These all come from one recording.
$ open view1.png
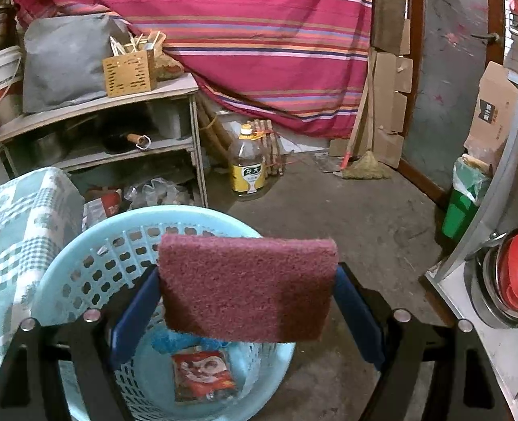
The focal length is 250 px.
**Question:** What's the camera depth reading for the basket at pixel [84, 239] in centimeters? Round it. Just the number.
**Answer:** 22

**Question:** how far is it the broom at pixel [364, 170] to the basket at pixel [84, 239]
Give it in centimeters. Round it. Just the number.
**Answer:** 135

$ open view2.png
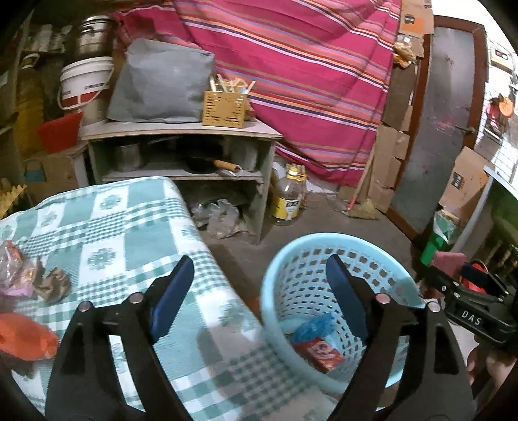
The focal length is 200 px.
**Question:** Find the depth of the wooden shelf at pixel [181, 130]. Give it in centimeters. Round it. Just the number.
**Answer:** 60

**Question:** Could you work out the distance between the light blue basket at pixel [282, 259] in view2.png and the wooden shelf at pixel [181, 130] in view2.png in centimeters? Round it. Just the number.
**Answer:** 56

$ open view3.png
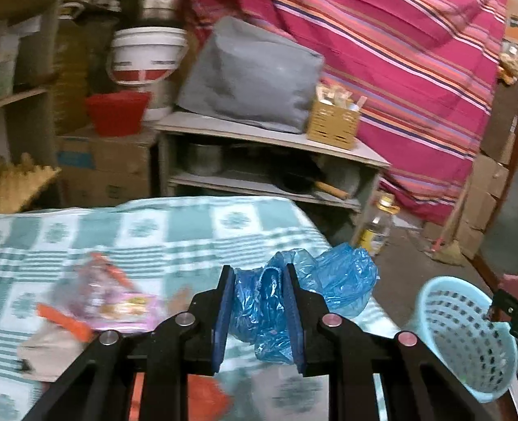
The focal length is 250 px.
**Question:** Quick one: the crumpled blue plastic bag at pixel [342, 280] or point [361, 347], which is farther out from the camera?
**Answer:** crumpled blue plastic bag at pixel [342, 280]

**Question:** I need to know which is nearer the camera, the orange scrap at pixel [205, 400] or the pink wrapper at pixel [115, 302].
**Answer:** orange scrap

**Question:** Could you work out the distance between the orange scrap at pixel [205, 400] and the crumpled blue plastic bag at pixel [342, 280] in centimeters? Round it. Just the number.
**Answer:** 14

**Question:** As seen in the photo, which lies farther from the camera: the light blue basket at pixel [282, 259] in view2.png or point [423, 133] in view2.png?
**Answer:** point [423, 133] in view2.png

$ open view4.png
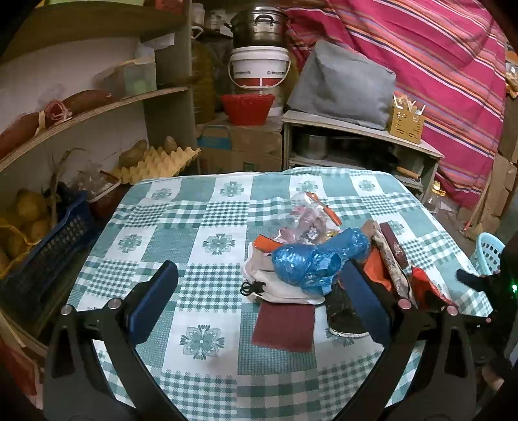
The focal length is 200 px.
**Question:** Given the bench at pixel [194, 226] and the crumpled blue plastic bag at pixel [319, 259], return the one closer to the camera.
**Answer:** crumpled blue plastic bag

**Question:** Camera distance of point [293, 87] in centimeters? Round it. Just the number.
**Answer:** 90

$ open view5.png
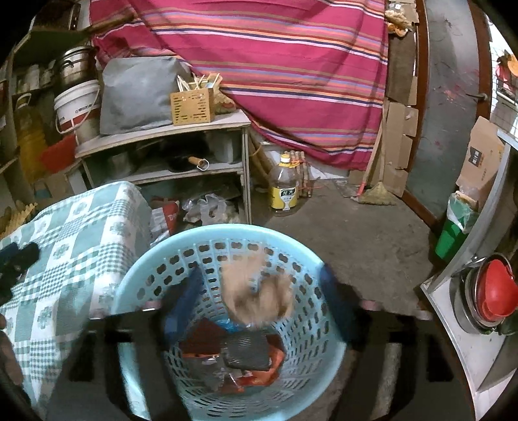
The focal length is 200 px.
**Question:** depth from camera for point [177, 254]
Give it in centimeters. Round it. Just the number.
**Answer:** 25

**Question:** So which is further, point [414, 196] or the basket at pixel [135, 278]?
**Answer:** point [414, 196]

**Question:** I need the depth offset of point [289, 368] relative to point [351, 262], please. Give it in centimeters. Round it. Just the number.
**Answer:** -60

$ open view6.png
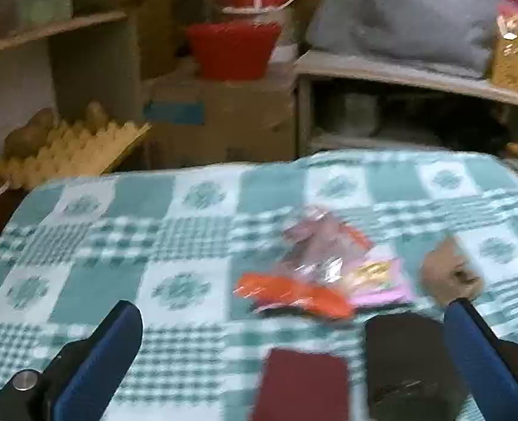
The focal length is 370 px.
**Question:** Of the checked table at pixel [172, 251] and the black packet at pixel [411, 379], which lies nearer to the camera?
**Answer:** black packet

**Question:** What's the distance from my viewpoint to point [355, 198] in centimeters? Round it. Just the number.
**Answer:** 42

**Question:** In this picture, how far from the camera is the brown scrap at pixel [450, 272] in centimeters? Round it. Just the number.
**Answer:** 26

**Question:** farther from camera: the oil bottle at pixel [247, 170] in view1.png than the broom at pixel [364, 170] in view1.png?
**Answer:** No.

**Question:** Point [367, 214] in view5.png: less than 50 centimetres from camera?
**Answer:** No.

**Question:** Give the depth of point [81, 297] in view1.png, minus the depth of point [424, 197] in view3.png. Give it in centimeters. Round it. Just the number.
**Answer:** -105

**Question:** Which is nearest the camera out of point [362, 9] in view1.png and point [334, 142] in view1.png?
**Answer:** point [362, 9] in view1.png

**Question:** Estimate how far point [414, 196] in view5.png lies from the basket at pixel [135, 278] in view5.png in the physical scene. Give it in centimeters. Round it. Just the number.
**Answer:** 157

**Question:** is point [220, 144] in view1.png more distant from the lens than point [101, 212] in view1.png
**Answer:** Yes.

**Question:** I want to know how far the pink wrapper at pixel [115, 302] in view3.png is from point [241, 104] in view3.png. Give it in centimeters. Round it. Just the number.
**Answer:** 71

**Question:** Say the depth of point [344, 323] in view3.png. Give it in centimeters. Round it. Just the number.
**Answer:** 7

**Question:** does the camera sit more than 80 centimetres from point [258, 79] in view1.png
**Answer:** Yes.

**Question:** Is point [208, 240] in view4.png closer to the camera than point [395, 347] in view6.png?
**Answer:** No.

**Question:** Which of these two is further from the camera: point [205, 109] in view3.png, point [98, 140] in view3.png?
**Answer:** point [205, 109] in view3.png

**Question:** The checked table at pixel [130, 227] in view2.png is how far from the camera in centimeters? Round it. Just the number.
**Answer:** 27

